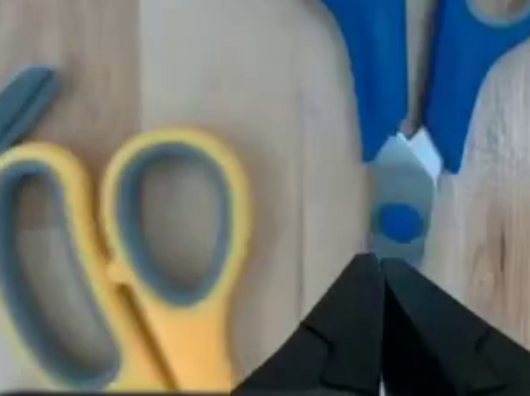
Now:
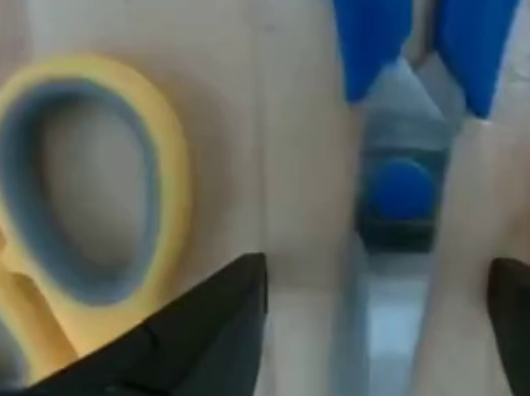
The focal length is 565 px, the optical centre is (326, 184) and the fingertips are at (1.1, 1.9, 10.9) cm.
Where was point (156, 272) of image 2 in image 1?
[226, 285]
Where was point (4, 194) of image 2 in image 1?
[115, 224]
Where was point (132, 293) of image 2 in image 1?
[203, 299]
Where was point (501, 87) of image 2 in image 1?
[467, 154]
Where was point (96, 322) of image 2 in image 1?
[180, 321]
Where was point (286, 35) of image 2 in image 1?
[321, 116]
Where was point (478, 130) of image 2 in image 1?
[452, 183]
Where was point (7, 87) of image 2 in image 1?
[127, 148]
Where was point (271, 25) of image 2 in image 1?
[310, 109]
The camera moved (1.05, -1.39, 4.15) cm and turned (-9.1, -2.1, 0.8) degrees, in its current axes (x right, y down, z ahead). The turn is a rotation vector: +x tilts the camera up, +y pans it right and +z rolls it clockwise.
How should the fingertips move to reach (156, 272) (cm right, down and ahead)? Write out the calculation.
Match in image 1: (226, 285)
Lens distortion: small
Corrected for the turn = (226, 285) rotated by (9.1, 2.1, -0.8) degrees = (249, 195)
Parallax in x = 249 - 156 = 93 px
Pixels from centre = 249 - 326 = -77 px
Depth = (focal length * move right - pixels from centre * move ahead) / parallax = (565 * 1.05 - (-77) * 4.15) / 93 = (593.25 - (-319.55)) / 93 = 912.8 / 93 = 9.8 cm
Right of the camera = (x - centre x) * depth / focal length = (156 - 326) * 9.8 / 565 = -2.9 cm
Down from the camera = (y - centre y) * depth / focal length = (272 - 184) * 9.8 / 565 = 1.5 cm
Offset = (right, down, depth) - fingertips = (-2.9, 1.5, 9.8) - (1.1, 1.9, 10.9) = (-4.0, -0.4, -1.1) cm
Between the fingers? maybe
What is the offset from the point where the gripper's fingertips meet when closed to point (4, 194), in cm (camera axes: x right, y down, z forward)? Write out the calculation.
Match in image 1: (115, 224)
Lens distortion: small
Corrected for the turn = (115, 224) rotated by (9.1, 2.1, -0.8) degrees = (138, 137)
Parallax in x = 138 - 4 = 134 px
Pixels from centre = 138 - 326 = -188 px
Depth = (focal length * move right - pixels from centre * move ahead) / parallax = (565 * 1.05 - (-188) * 4.15) / 134 = (593.25 - (-780.2)) / 134 = 1373.45 / 134 = 10.2 cm
Right of the camera = (x - centre x) * depth / focal length = (4 - 326) * 10.2 / 565 = -5.8 cm
Down from the camera = (y - centre y) * depth / focal length = (194 - 184) * 10.2 / 565 = 0.2 cm
Offset = (right, down, depth) - fingertips = (-5.8, 0.2, 10.2) - (1.1, 1.9, 10.9) = (-6.9, -1.7, -0.7) cm
Between the fingers? no
